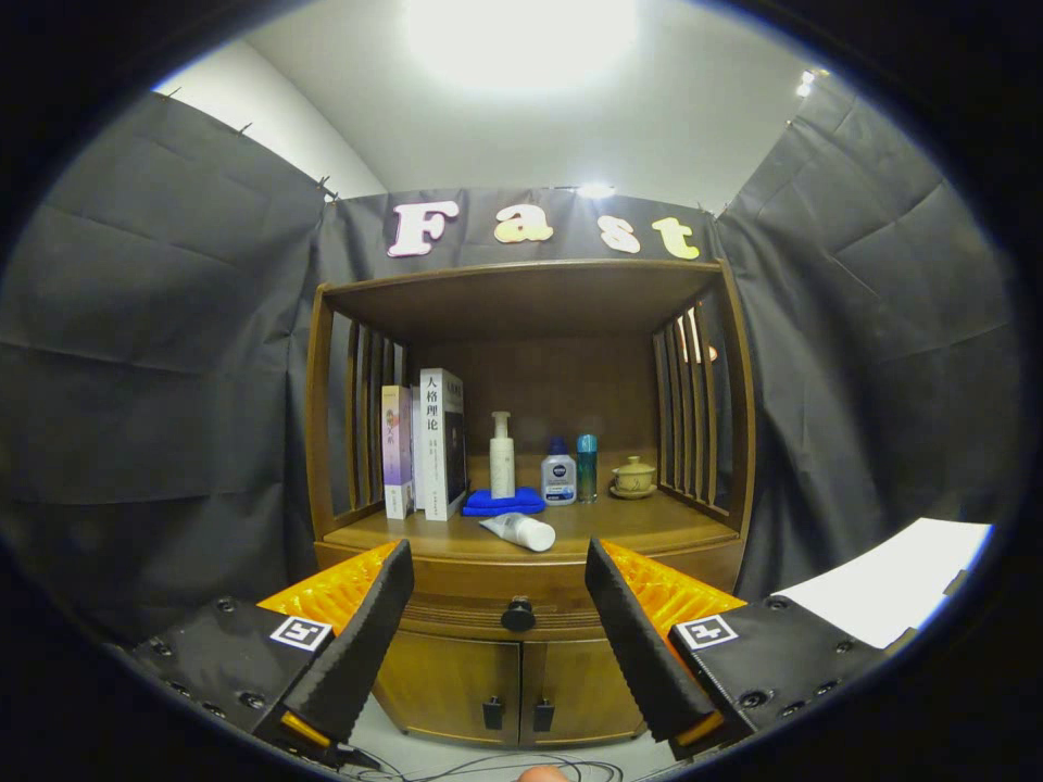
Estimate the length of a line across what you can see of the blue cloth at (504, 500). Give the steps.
Real size ≈ 12.6 cm
Edges: (465, 504), (542, 498)
Size in pixels = √((542 - 465)² + (504 - 498)²) = 77 px
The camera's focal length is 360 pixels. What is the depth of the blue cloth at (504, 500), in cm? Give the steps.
Distance = focal length × real size / size in pixels = 360 × 12.6 / 77 = 58.9 cm
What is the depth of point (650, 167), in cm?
186.6
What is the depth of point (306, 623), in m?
0.065
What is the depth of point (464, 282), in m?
0.447
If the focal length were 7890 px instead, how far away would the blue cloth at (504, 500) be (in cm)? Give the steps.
Distance = focal length × real size / size in pixels = 7890 × 12.6 / 77 = 1291.1 cm
